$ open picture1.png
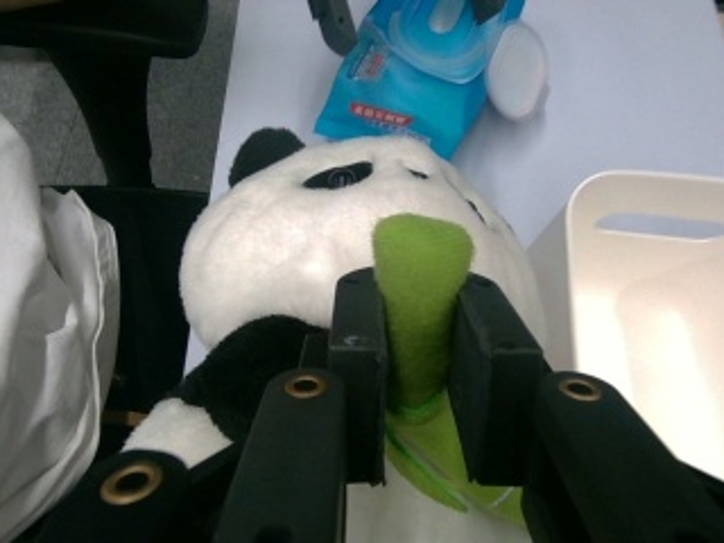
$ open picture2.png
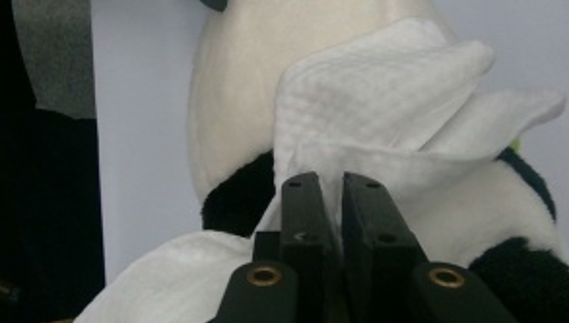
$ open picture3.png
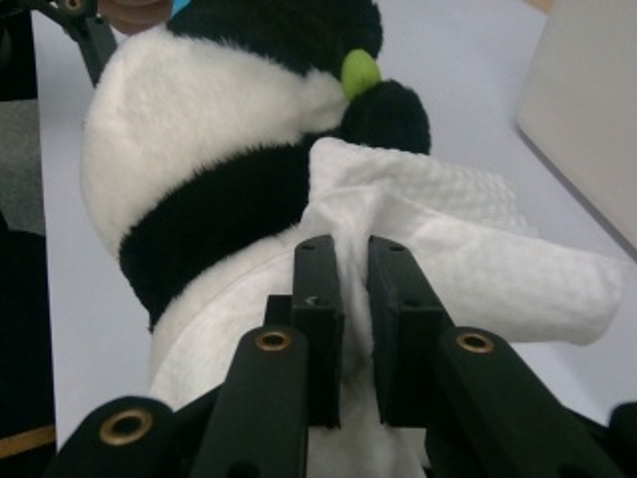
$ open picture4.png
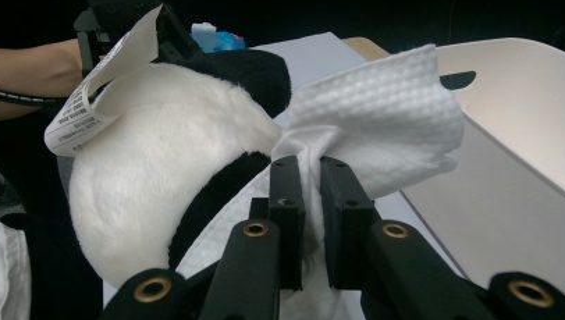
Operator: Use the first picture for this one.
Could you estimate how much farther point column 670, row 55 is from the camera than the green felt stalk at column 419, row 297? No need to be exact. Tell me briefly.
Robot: 0.41 m.
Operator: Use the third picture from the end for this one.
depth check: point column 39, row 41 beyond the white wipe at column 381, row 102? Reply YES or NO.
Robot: YES
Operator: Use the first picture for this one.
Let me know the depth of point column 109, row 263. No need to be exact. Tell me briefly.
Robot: Its depth is about 0.41 m.
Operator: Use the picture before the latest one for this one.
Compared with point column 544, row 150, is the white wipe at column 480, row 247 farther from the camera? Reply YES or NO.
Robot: NO
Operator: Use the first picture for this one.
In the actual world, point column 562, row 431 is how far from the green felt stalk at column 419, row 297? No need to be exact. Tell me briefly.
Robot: The distance is about 0.04 m.
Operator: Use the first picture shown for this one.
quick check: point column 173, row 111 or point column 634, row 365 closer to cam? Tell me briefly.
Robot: Point column 634, row 365 is closest.
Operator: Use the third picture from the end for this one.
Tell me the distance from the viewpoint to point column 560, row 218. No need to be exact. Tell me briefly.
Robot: Roughly 0.25 m from the viewpoint.
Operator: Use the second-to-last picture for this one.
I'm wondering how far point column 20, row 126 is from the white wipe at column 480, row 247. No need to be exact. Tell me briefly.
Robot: The distance is about 1.72 m.
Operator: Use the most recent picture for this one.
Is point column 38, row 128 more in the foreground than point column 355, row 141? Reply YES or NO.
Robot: NO
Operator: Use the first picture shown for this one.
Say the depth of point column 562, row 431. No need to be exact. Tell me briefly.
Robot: It's roughly 0.06 m from the lens.
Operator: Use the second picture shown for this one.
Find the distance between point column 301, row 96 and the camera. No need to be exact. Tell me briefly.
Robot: 0.14 m from the camera.
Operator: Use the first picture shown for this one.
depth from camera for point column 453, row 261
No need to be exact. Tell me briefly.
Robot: Roughly 0.09 m from the viewpoint.
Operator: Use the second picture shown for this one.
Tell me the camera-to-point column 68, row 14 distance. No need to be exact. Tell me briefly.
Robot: Point column 68, row 14 sits about 1.34 m away.
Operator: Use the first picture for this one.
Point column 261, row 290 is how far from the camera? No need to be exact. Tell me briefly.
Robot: It's 0.13 m away.
